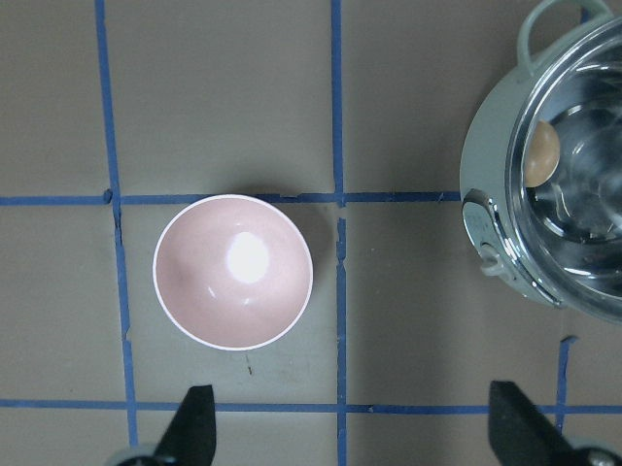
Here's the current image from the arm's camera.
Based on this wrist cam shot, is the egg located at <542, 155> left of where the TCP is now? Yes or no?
No.
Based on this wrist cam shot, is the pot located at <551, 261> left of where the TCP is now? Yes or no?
No.
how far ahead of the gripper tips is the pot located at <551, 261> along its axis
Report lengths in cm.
20.7 cm.
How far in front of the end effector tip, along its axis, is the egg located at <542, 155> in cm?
24.2 cm.
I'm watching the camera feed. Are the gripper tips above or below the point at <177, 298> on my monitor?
Below.
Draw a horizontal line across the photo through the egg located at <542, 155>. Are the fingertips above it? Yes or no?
No.
